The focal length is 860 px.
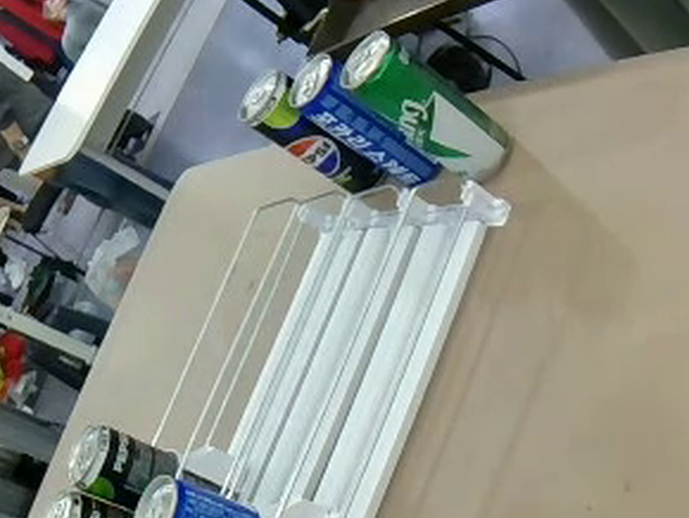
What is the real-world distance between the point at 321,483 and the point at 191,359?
32.6cm

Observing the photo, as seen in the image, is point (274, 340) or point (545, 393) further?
point (274, 340)

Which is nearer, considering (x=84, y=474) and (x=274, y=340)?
(x=84, y=474)

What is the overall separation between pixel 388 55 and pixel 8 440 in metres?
2.431

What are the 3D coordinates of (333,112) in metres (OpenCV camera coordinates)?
(-0.007, -0.115, 0.674)

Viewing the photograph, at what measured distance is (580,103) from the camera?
2.031ft

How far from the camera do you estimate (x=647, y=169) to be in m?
0.537

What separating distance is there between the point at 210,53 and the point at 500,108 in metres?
3.716

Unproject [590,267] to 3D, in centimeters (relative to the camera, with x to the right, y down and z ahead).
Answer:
(15.7, 0.2, 53.9)

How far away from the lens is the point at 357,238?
0.759 m

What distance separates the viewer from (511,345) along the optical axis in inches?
22.05

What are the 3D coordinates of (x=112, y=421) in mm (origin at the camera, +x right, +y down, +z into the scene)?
(-282, 196, 1015)

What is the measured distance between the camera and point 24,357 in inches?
136.01

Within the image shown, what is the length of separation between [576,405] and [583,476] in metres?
0.047

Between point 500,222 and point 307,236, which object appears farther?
point 307,236

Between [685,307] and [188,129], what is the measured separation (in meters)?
3.635

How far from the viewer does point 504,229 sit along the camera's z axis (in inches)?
24.43

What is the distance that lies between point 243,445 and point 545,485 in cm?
32.9

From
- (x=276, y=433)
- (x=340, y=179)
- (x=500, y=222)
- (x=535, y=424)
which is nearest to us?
(x=535, y=424)

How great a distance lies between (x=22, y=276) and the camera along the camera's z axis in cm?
376.7

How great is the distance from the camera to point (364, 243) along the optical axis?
0.747m

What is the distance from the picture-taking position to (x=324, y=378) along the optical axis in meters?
0.693

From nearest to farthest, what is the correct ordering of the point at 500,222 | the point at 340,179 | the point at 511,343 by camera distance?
1. the point at 511,343
2. the point at 500,222
3. the point at 340,179
